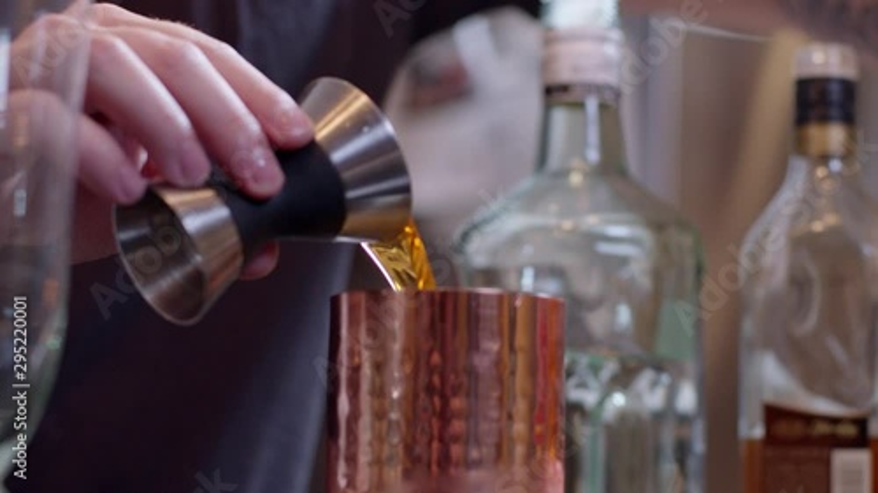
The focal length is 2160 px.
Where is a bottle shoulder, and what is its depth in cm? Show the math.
Location: (576, 218)
Endpoints: (459, 230), (694, 227)
Apparent size = √((694 − 459)² + (230 − 227)²) = 235 px
Real size ≈ 11.9 cm
Depth = focal length × real size ÷ apparent size = 2160 × 11.9 ÷ 235 = 109.4 cm
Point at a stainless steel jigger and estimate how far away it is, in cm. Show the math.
Location: (304, 209)
Endpoints: (132, 276), (395, 142)
Apparent size = √((395 − 132)² + (276 − 142)²) = 295 px
Real size ≈ 8.6 cm
Depth = focal length × real size ÷ apparent size = 2160 × 8.6 ÷ 295 = 63.0 cm
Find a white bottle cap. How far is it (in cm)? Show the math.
Location: (826, 62)
Endpoints: (796, 62), (857, 64)
Apparent size = √((857 − 796)² + (64 − 62)²) = 61 px
Real size ≈ 2.8 cm
Depth = focal length × real size ÷ apparent size = 2160 × 2.8 ÷ 61 = 99.1 cm
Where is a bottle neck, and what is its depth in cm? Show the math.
Location: (583, 135)
Endpoints: (539, 160), (618, 116)
Apparent size = √((618 − 539)² + (160 − 116)²) = 90 px
Real size ≈ 4.5 cm
Depth = focal length × real size ÷ apparent size = 2160 × 4.5 ÷ 90 = 108.0 cm
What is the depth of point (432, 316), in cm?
61.3
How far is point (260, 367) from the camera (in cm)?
94.6
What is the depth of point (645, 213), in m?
1.082
